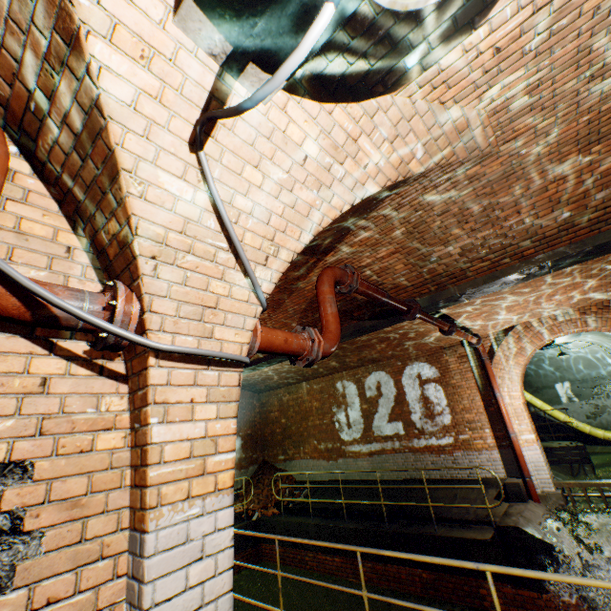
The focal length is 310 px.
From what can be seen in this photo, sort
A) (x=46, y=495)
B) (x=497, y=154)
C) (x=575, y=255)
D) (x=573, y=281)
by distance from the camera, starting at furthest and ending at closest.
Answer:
(x=573, y=281), (x=575, y=255), (x=497, y=154), (x=46, y=495)

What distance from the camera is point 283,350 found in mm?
2531

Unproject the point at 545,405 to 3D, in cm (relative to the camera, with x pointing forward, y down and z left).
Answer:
(1481, 484, -1164)

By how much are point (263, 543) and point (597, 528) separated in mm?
8912

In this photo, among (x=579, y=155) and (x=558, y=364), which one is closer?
(x=579, y=155)

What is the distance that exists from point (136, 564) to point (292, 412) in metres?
12.5

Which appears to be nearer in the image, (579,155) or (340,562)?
(579,155)

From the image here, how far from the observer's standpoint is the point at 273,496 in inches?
468

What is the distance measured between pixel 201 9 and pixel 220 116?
43cm

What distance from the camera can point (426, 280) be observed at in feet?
16.6

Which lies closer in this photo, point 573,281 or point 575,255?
point 575,255

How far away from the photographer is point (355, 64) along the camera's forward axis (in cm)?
185

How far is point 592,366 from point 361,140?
17684 mm

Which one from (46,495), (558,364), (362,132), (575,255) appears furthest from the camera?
(558,364)

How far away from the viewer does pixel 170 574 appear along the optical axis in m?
1.39

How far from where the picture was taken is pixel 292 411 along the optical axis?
43.8 ft

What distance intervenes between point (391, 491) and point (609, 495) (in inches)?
205

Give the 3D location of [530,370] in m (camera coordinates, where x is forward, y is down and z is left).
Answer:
(15.81, 3.38, -11.64)

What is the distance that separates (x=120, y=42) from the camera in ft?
4.33

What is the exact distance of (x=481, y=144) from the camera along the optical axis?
2.82 meters

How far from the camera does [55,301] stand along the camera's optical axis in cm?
134

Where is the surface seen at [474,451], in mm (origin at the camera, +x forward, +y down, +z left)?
(8656, 4125, -4774)

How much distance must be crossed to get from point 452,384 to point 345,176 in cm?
885
